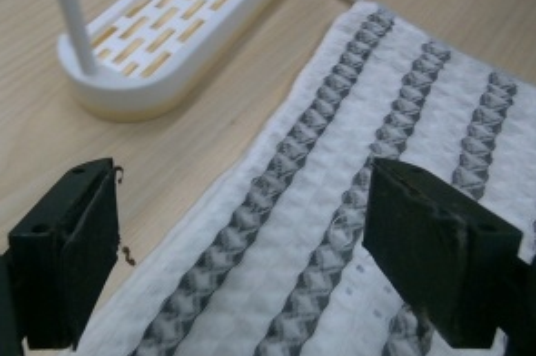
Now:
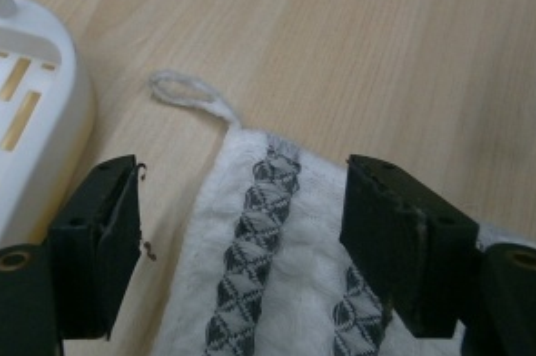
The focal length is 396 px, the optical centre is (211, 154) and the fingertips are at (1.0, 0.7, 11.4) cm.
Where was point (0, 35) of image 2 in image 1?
out of view
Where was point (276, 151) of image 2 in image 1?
[381, 13]
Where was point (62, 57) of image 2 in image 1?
out of view
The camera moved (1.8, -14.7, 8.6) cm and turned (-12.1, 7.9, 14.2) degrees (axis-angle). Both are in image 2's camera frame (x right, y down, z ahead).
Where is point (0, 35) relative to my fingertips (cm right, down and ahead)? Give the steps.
Match in image 1: out of view, so can't triangulate
Depth by eye ≈ 12.8 cm
Right of the camera = (x - centre x) * depth / focal length = (0 - 211) * 12.8 / 396 = -6.8 cm
Down from the camera = (y - centre y) * depth / focal length = (35 - 154) * 12.8 / 396 = -3.8 cm
Offset = (right, down, depth) - fingertips = (-6.8, -3.8, 12.8) - (1.0, 0.7, 11.4) = (-7.8, -4.5, 1.4) cm
Would the fingertips close on that exact spot? no
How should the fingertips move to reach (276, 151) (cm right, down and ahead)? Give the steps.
Match in image 1: (381, 13)
Lens distortion: small
With the camera's turn undone = (381, 13) rotated by (12.1, -7.9, -14.2) degrees = (283, -116)
Parallax in y = -116 - 151 = -267 px
Pixels from centre = -116 - 154 = -270 px
Depth = (focal length * move down - pixels from centre * move ahead) / parallax = (396 * (-14.7) - (-270) * 8.6) / (-267) = (-5821.2 - (-2322)) / (-267) = -3499.2 / (-267) = 13.1 cm
Right of the camera = (x - centre x) * depth / focal length = (276 - 211) * 13.1 / 396 = 2.2 cm
Down from the camera = (y - centre y) * depth / focal length = (151 - 154) * 13.1 / 396 = -0.1 cm
Offset = (right, down, depth) - fingertips = (2.2, -0.1, 13.1) - (1.0, 0.7, 11.4) = (1.2, -0.8, 1.7) cm
Would the fingertips close on that exact spot? no
